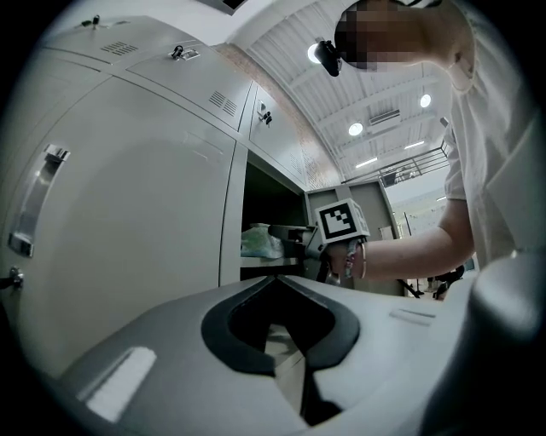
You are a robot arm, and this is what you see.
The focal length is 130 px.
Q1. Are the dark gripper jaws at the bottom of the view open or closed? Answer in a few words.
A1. They look open.

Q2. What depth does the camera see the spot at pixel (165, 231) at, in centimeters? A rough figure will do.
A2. 11

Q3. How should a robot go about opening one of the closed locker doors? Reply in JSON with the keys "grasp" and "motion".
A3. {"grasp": "take hold of the metal handle on the door", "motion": "release any latch, then pull gently so the door swings on its hinges"}

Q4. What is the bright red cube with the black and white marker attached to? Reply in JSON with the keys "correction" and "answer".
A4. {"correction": "the cube is white, not bright red", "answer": "it appears to be fixed to a device held in the person's hand"}

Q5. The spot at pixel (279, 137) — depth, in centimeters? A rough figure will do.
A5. 39

